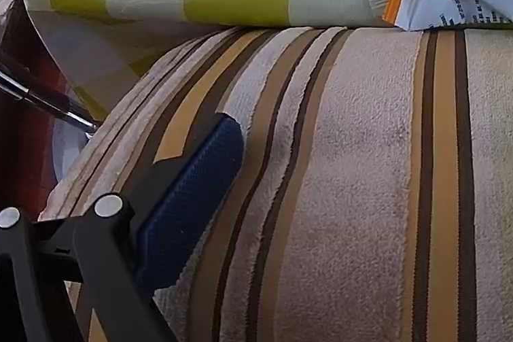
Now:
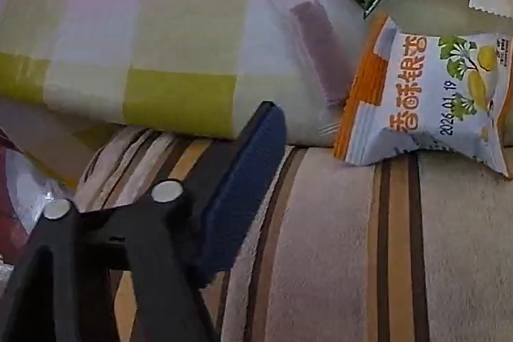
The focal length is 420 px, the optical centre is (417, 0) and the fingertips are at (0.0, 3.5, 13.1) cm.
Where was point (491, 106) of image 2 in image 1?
out of view
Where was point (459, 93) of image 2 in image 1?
out of view
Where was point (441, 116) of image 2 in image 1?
out of view
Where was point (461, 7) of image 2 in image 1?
out of view
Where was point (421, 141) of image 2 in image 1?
[466, 7]
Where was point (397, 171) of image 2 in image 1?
[443, 37]
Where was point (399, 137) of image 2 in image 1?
[445, 3]
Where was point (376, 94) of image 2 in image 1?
out of view
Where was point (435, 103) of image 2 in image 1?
out of view
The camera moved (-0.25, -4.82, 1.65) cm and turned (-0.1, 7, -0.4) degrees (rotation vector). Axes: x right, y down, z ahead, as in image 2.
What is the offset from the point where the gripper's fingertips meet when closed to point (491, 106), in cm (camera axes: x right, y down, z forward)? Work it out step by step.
Match in image 1: out of view, so can't triangulate
Depth ≈ 14.7 cm
Right of the camera = (x - centre x) * depth / focal length = (491 - 417) * 14.7 / 420 = 2.6 cm
Down from the camera = (y - centre y) * depth / focal length = (106 - 0) * 14.7 / 420 = 3.7 cm
Offset = (right, down, depth) - fingertips = (2.6, 3.7, 14.7) - (0.0, 3.5, 13.1) = (2.6, 0.2, 1.6) cm
If I closed now, would that point be between the fingertips? maybe
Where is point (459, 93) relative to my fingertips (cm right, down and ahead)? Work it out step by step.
Match in image 1: out of view, so can't triangulate
Depth ≈ 14.1 cm
Right of the camera = (x - centre x) * depth / focal length = (459 - 417) * 14.1 / 420 = 1.4 cm
Down from the camera = (y - centre y) * depth / focal length = (93 - 0) * 14.1 / 420 = 3.1 cm
Offset = (right, down, depth) - fingertips = (1.4, 3.1, 14.1) - (0.0, 3.5, 13.1) = (1.4, -0.4, 1.0) cm
If I closed now, would that point be between the fingertips? maybe
